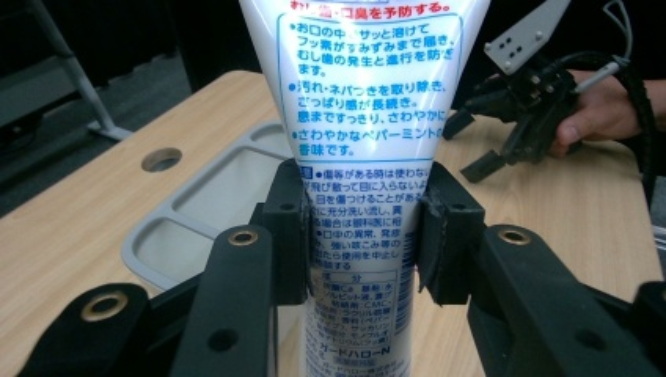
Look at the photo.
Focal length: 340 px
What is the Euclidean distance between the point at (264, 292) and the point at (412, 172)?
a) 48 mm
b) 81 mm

a

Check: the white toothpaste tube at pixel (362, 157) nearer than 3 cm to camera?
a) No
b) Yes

a

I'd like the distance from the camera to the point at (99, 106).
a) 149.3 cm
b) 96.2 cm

a

